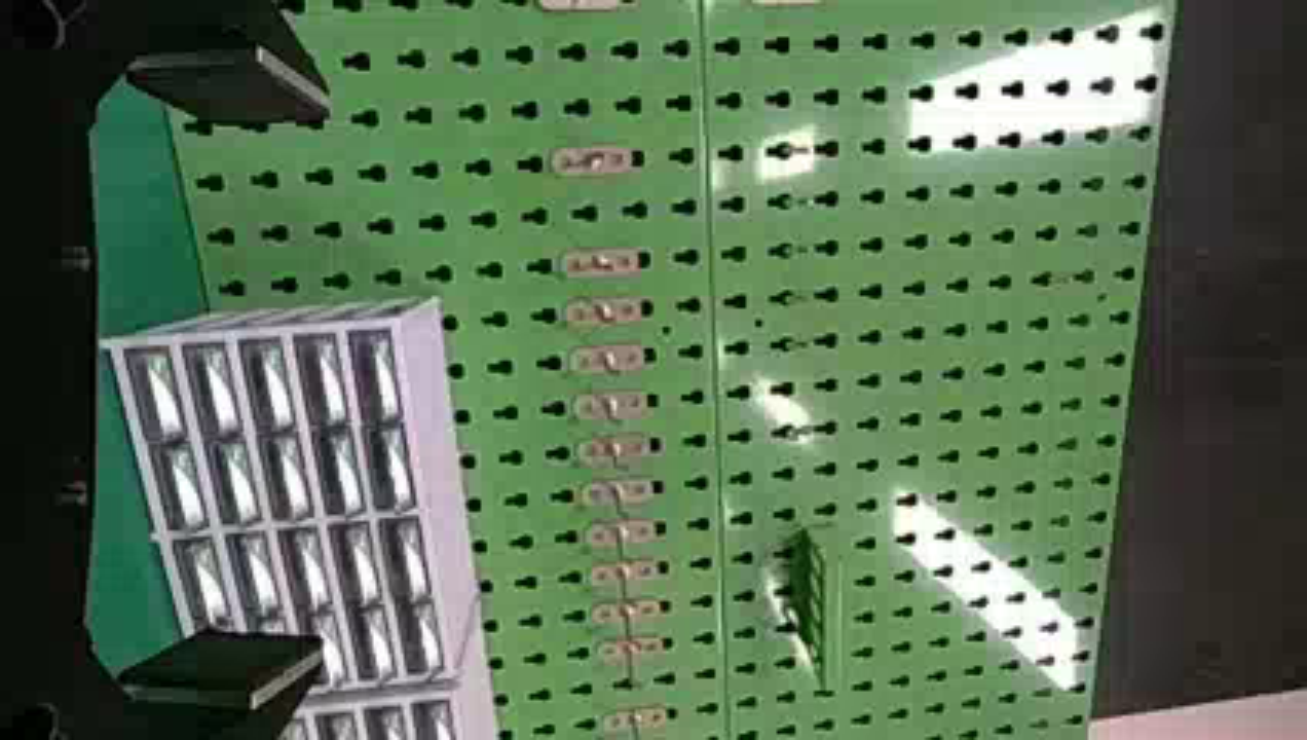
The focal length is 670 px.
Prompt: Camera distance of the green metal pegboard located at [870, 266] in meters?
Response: around 0.705 meters

